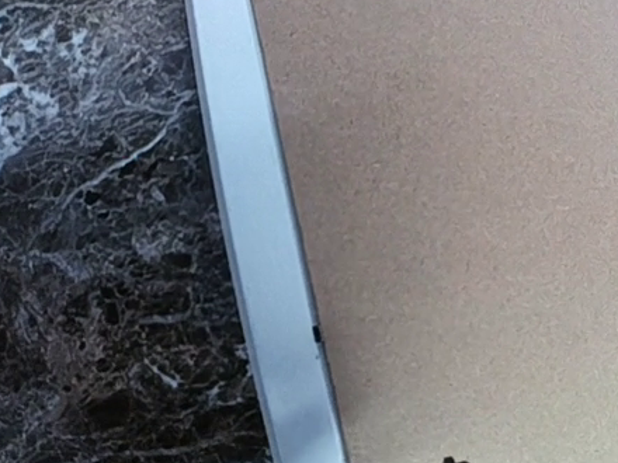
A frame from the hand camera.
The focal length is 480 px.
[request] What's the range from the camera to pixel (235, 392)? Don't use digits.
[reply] Twelve centimetres
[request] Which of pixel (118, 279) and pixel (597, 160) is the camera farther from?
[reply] Pixel (597, 160)
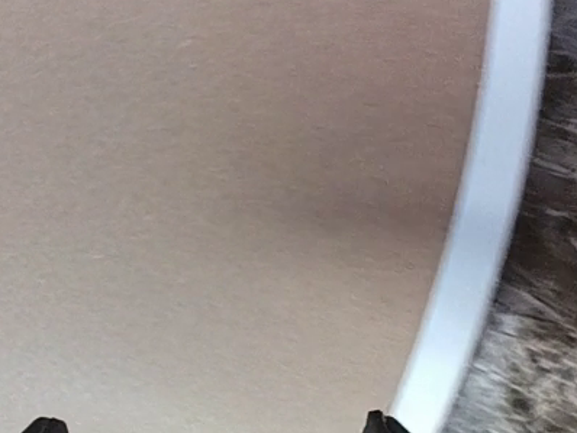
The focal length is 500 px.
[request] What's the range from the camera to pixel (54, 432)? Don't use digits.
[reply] Eight centimetres
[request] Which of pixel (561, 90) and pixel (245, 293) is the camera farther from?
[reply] Pixel (245, 293)
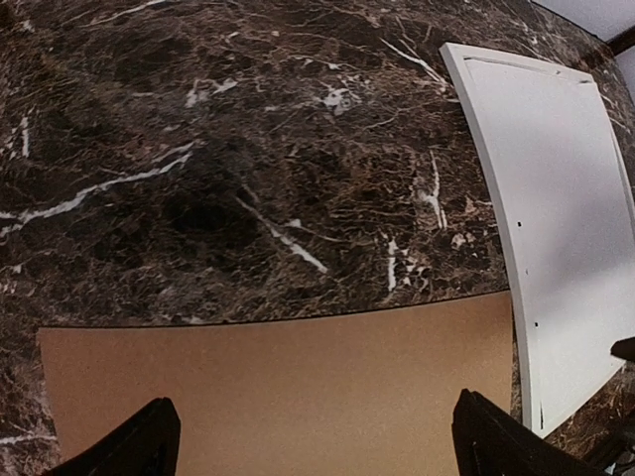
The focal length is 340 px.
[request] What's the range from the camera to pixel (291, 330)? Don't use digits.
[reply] Twenty-three centimetres
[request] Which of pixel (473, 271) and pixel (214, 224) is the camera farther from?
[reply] Pixel (473, 271)
